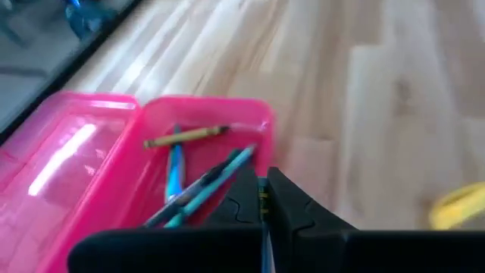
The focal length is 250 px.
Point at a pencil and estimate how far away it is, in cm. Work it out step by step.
Location: (198, 133)
Opposite edges: (144, 144), (229, 127)
Size in the image = sqrt((229 - 144)^2 + (144 - 127)^2) = 87 px
Physical size ≈ 8.9 cm
Distance = focal length * physical size / size in the image = 250 * 8.9 / 87 = 25.6 cm
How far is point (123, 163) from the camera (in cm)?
24.0
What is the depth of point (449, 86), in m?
0.24
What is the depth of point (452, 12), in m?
0.30
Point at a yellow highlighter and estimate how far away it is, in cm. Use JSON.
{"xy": [460, 205], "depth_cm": 17.2}
